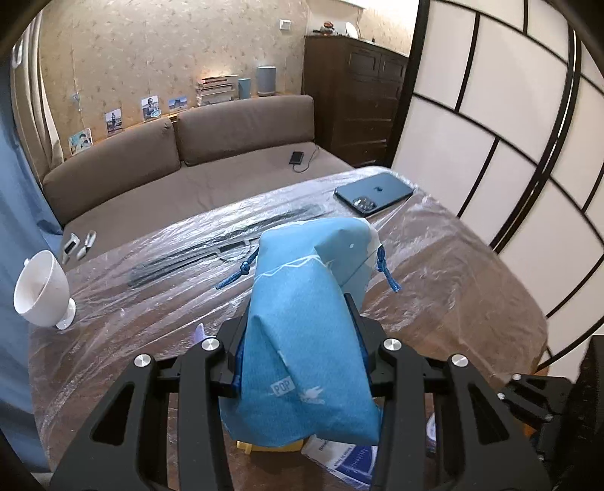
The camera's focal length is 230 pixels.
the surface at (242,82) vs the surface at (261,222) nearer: the surface at (261,222)
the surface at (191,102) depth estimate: 121.1 cm
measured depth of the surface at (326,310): 8.4 cm
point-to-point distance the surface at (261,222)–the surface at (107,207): 126.9 cm
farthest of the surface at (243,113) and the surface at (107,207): the surface at (243,113)
